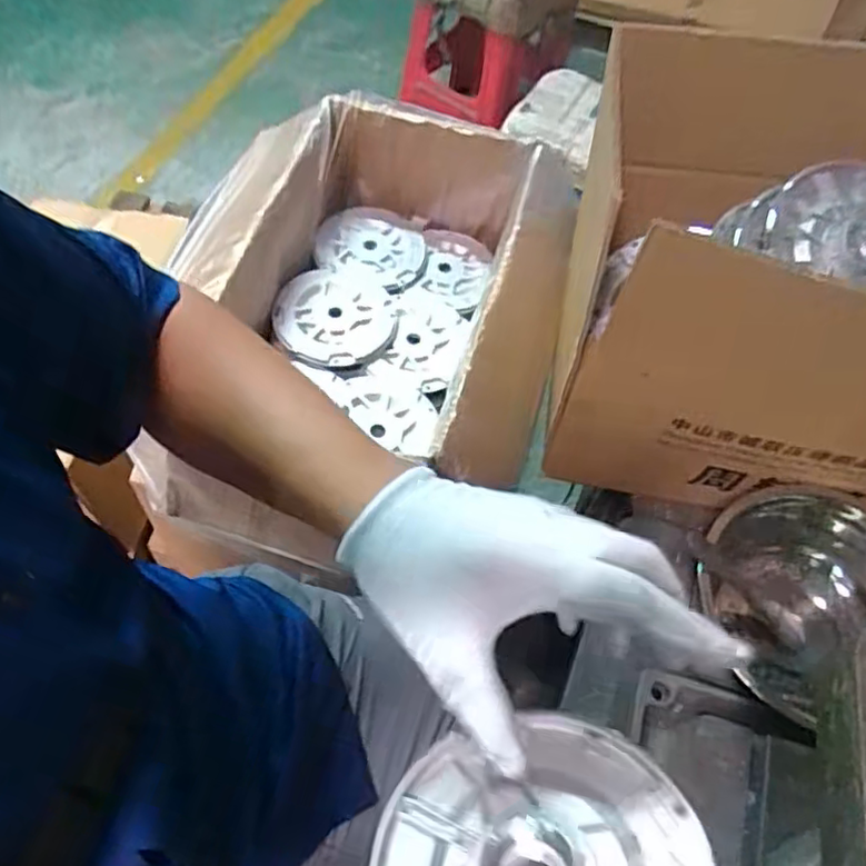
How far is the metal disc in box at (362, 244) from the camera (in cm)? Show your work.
Edges: (317, 230), (425, 264)
Real size ≈ 14.0 cm
Apparent size = √((425 - 317)² + (264 - 230)²) = 113 px
Focal length ≈ 700 px
Depth = focal length × real size / apparent size = 700 × 14.0 / 113 = 86.7 cm
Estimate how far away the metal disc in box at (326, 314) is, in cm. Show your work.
Edges: (271, 320), (397, 320)
Real size ≈ 14.7 cm
Apparent size = 397 - 271 = 126 px
Depth = focal length × real size / apparent size = 700 × 14.7 / 126 = 81.7 cm
